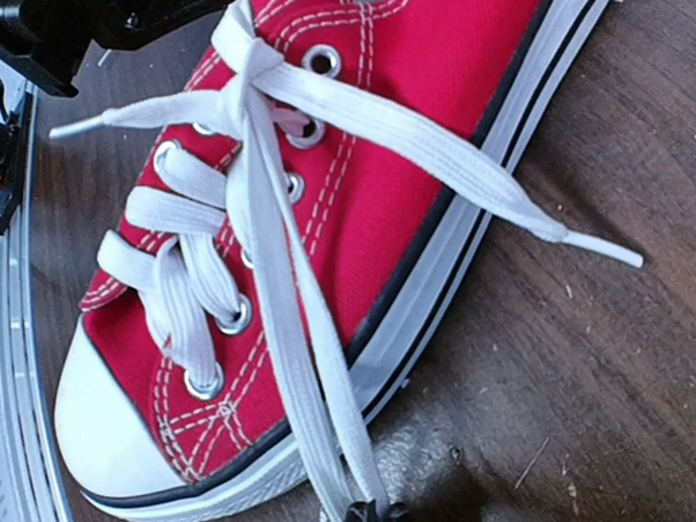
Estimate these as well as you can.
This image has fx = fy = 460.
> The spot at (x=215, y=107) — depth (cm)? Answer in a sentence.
The spot at (x=215, y=107) sits about 9.8 cm away.
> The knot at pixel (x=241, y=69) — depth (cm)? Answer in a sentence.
The knot at pixel (x=241, y=69) sits about 9.0 cm away.
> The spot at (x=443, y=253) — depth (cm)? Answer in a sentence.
The spot at (x=443, y=253) sits about 9.2 cm away.
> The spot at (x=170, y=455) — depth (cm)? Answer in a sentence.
The spot at (x=170, y=455) sits about 9.6 cm away.
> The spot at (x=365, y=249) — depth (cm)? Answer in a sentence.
The spot at (x=365, y=249) sits about 8.9 cm away.
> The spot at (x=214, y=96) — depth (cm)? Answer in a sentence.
The spot at (x=214, y=96) sits about 9.7 cm away.
